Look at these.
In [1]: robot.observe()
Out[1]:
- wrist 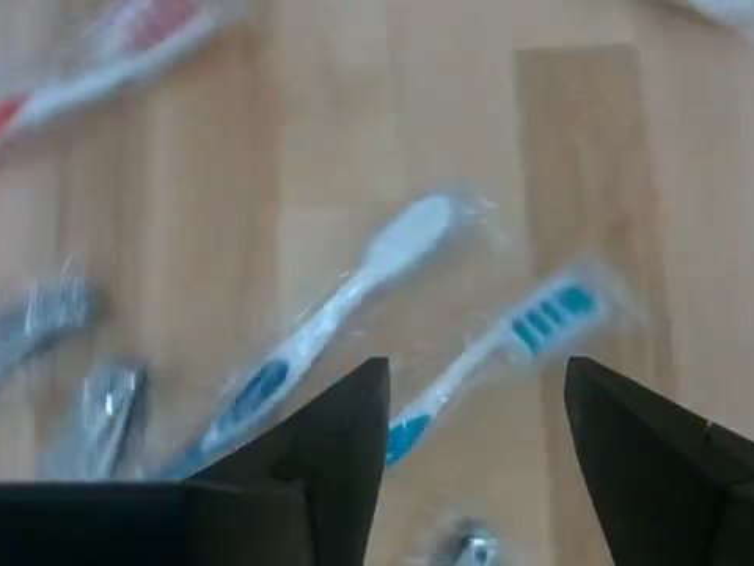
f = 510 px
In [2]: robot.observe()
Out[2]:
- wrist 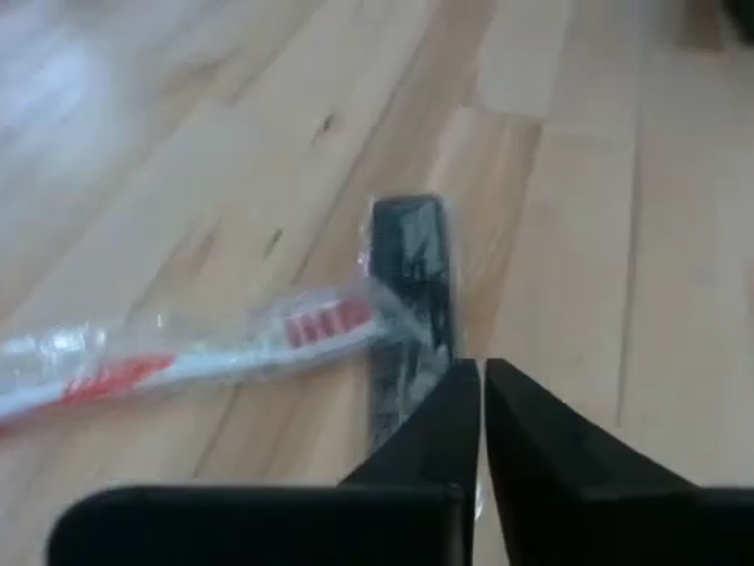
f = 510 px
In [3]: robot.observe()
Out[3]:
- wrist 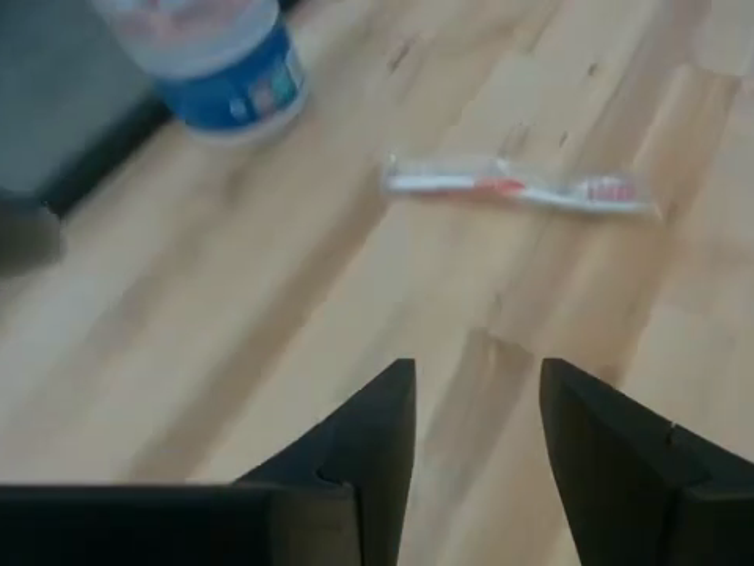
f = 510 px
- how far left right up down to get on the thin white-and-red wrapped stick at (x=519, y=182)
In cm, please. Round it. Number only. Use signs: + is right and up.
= (4, 0)
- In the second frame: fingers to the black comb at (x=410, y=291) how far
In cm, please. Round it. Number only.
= 8
